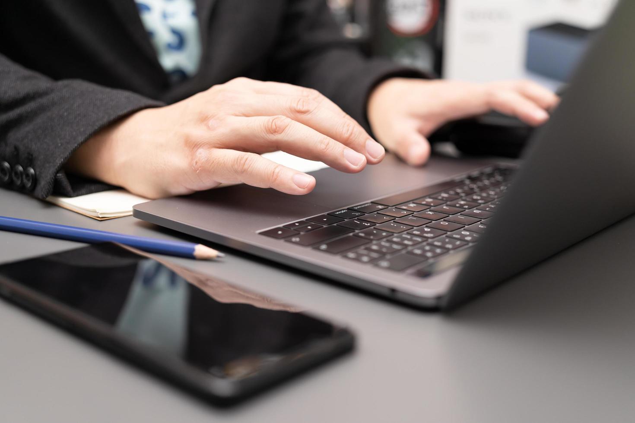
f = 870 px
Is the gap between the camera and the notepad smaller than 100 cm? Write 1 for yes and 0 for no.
1
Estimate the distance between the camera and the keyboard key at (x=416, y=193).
56 cm.
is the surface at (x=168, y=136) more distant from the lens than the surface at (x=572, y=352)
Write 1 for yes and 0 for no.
1
